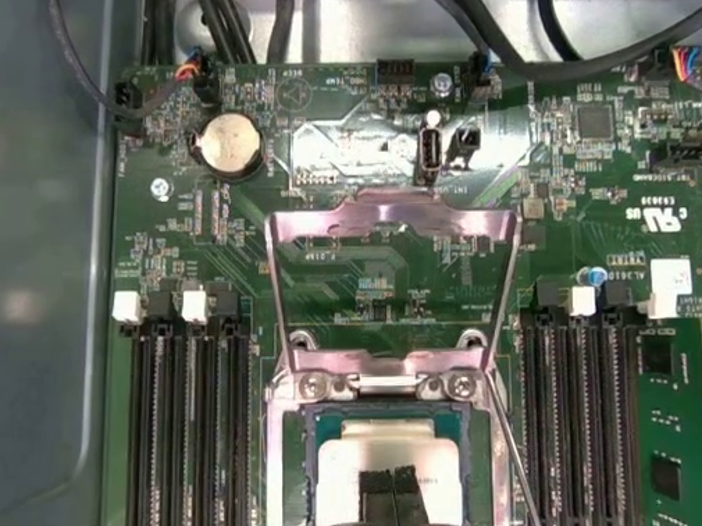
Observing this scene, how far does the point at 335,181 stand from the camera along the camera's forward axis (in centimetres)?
18.5

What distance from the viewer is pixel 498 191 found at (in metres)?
0.184

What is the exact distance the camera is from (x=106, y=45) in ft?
0.604

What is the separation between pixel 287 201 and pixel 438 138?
0.175 feet

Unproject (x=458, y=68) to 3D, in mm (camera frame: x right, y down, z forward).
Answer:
(37, -67, 189)

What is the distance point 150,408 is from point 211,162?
81 millimetres

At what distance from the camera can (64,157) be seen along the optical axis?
16.0 centimetres

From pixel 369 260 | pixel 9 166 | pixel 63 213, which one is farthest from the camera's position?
pixel 369 260

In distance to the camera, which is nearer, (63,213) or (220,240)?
(63,213)

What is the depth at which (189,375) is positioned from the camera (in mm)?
174

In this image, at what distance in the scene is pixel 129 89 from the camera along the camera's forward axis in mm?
179

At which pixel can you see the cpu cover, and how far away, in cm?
[389,217], 18.2 cm

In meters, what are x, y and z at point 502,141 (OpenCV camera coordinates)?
(0.051, -0.041, 0.186)

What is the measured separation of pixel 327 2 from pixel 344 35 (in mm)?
15

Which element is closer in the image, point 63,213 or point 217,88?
point 63,213

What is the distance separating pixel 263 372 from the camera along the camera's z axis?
176 mm

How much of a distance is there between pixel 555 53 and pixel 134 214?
160mm

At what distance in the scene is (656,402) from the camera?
15.9 cm
